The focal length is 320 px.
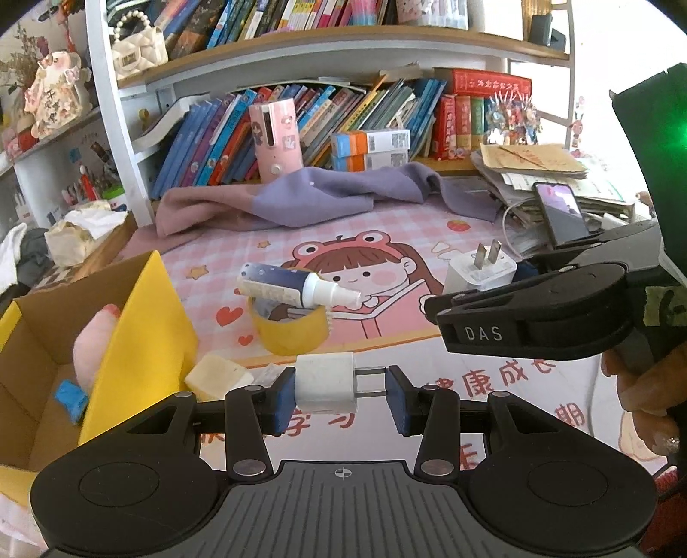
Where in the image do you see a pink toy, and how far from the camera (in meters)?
(92, 344), 0.196 meters

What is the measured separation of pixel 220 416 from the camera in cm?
8.8

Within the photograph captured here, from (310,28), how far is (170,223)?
0.442m

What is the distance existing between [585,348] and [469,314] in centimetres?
4.9

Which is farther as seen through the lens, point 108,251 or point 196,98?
point 196,98

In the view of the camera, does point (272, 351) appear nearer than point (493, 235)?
Yes

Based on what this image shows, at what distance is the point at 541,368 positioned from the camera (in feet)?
0.849

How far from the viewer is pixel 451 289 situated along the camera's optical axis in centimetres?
18.3

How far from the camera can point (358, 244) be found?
45.3 centimetres

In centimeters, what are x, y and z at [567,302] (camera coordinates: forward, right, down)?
(7.8, 6.6, 0.2)

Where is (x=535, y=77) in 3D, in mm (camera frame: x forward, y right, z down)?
(600, 515, -591)

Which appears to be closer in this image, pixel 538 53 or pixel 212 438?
pixel 212 438

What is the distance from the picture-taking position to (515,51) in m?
0.466

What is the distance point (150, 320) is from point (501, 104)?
2.298ft

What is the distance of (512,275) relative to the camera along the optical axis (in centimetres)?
18.0

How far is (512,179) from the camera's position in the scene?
417mm

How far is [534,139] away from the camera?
57.1 cm

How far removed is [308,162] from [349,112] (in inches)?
5.18

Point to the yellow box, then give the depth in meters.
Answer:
[142, 326], 0.208 meters
